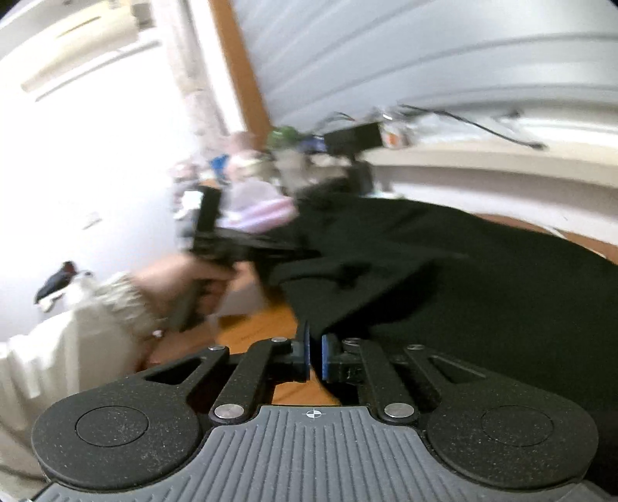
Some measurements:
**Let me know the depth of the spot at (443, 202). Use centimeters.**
Approximately 47.8 cm.

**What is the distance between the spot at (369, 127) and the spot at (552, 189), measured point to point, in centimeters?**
Approximately 36.2 cm.

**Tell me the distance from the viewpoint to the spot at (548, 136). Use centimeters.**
Approximately 30.6 cm.

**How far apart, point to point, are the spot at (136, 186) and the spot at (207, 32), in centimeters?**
Approximately 96.7 cm.

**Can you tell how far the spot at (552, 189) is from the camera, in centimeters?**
Approximately 28.4 cm.

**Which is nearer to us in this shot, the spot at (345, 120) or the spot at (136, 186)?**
The spot at (345, 120).

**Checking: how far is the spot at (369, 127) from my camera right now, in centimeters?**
Approximately 52.6 cm.

